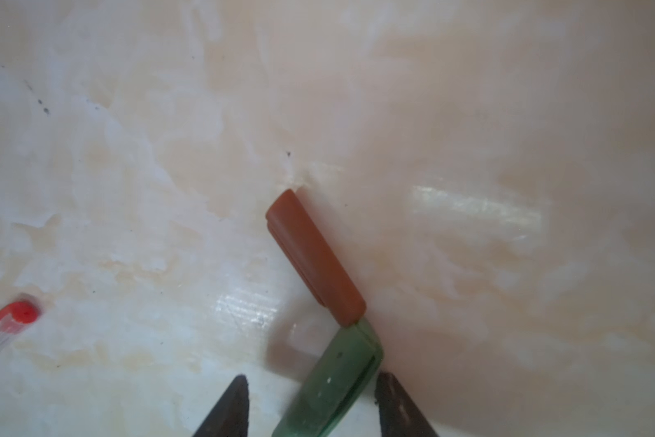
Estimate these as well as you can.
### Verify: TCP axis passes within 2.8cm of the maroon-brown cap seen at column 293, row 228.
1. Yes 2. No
2

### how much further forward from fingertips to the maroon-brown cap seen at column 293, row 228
1.5cm

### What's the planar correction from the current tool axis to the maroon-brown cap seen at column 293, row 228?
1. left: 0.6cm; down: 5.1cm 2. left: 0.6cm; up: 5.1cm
2

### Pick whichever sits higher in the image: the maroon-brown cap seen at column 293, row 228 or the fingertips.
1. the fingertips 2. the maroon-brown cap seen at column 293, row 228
2

